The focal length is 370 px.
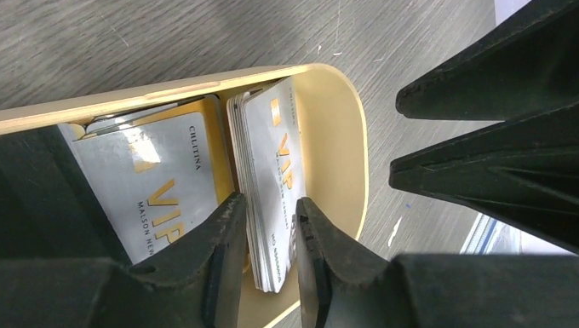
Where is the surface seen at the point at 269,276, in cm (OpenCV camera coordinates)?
(-0.9, 4.9, 16.2)

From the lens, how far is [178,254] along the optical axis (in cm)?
8.2

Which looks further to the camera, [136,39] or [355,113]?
[355,113]

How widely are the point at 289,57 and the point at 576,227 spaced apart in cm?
14.1

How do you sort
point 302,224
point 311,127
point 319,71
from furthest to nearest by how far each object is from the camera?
point 311,127
point 319,71
point 302,224

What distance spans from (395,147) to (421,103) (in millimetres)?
144

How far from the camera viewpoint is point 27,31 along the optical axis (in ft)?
0.361

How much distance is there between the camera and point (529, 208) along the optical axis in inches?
5.07

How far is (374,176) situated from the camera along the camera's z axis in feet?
0.914

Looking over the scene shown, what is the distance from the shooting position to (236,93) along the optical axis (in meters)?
0.143

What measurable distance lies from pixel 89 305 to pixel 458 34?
15.44 inches

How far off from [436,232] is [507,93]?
27.6 centimetres

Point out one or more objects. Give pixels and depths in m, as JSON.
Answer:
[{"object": "credit cards", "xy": [272, 162], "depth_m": 0.157}, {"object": "tan tray", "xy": [340, 145], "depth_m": 0.189}]

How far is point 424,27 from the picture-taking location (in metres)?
0.300

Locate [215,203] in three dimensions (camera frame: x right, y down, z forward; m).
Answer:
(-0.031, 0.016, 0.153)

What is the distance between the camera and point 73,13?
11.9 centimetres

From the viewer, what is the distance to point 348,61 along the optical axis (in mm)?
233

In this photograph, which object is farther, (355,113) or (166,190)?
(355,113)
